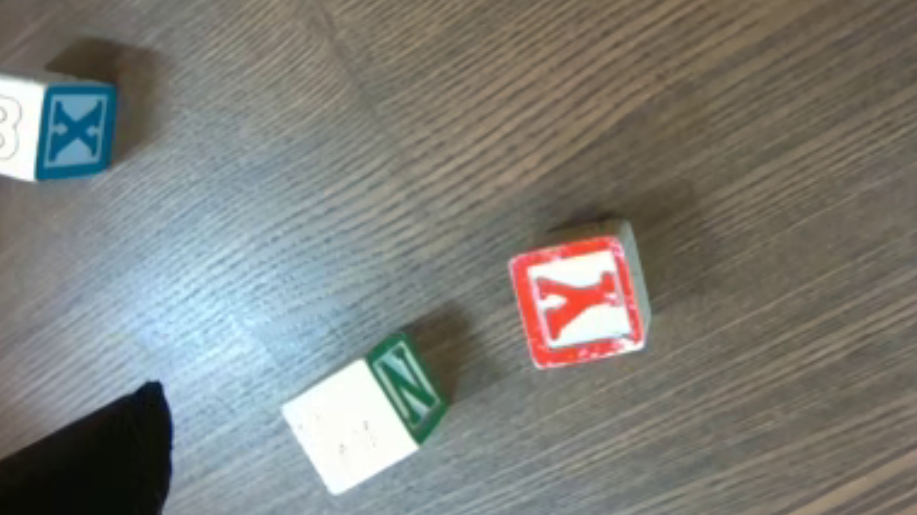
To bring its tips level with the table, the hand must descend 0.134 metres.
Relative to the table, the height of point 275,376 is 0.000 metres.
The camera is 0.224 metres above the table.
